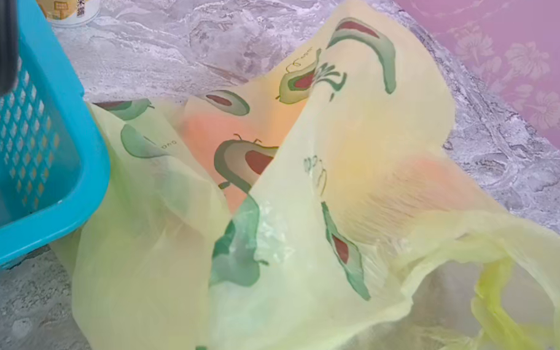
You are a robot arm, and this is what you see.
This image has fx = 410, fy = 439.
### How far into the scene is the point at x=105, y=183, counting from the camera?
~0.181 metres

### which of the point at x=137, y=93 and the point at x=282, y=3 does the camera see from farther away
the point at x=282, y=3

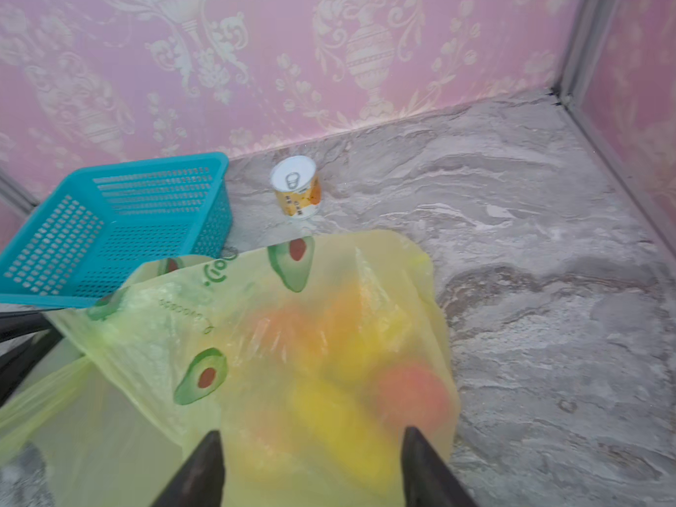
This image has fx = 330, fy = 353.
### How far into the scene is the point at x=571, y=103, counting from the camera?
~0.605 metres

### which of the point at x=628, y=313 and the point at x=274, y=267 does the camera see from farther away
the point at x=628, y=313

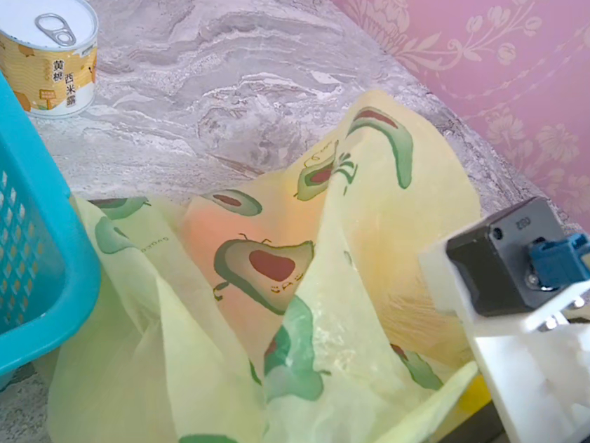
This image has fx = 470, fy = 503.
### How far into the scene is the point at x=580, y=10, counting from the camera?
~0.545 metres

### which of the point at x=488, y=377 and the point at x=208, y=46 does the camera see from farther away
the point at x=208, y=46

